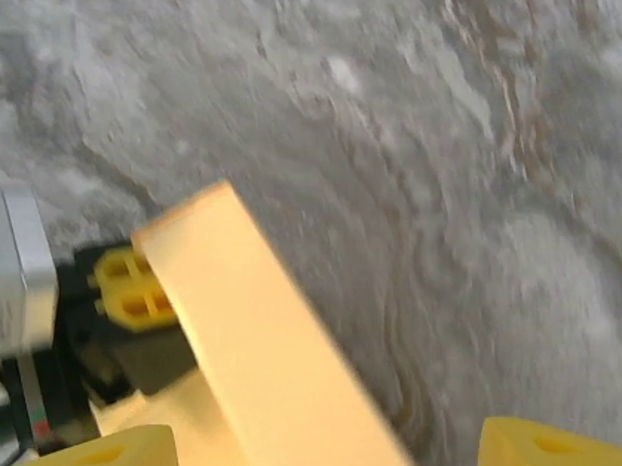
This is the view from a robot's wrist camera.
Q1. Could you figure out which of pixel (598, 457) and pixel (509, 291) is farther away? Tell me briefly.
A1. That's pixel (509, 291).

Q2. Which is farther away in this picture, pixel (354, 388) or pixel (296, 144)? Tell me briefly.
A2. Pixel (296, 144), by depth.

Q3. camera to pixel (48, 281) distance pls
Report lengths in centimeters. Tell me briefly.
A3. 17.6 centimeters.

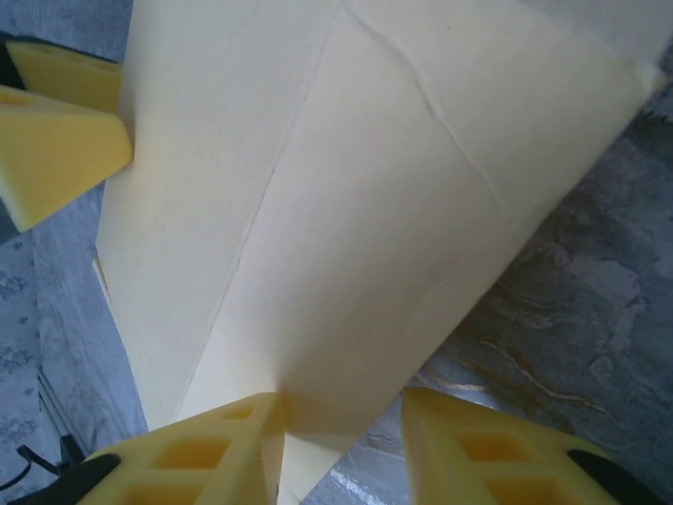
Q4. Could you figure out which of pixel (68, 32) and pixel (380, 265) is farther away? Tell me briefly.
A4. That's pixel (68, 32).

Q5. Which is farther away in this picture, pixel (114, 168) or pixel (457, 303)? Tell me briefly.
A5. Pixel (114, 168), by depth.

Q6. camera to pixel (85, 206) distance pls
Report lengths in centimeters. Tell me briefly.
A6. 35.3 centimeters.

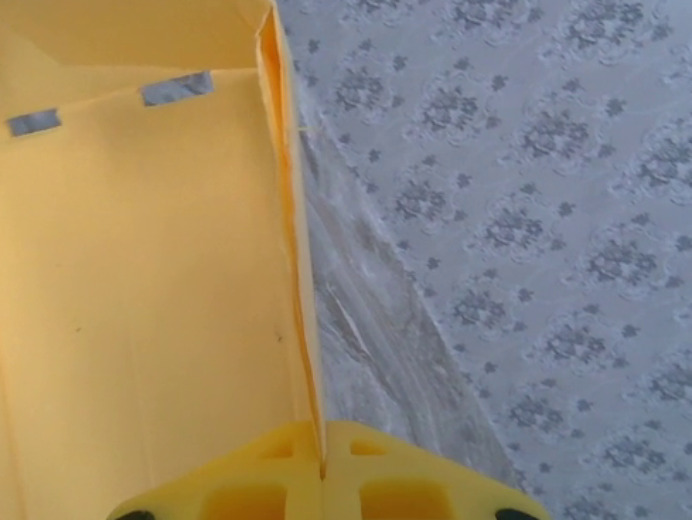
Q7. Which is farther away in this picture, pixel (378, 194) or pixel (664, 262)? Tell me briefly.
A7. Pixel (378, 194), by depth.

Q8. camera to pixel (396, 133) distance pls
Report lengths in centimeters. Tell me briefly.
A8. 49.9 centimeters.

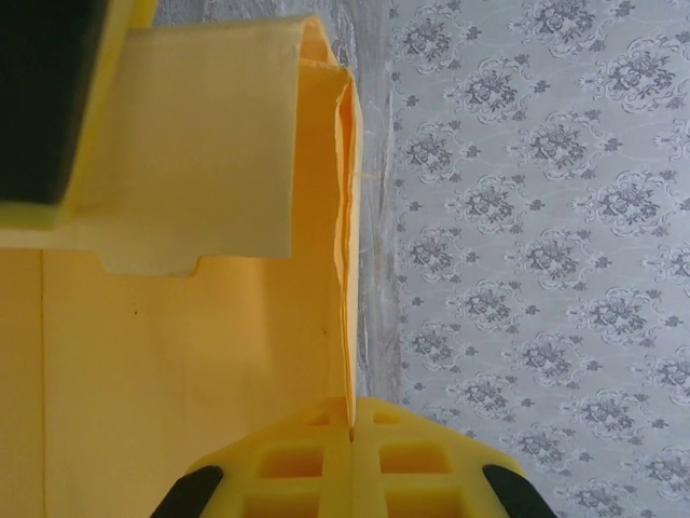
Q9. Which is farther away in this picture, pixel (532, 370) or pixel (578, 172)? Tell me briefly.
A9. Pixel (532, 370), by depth.

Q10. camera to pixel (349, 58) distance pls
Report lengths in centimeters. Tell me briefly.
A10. 34.0 centimeters.

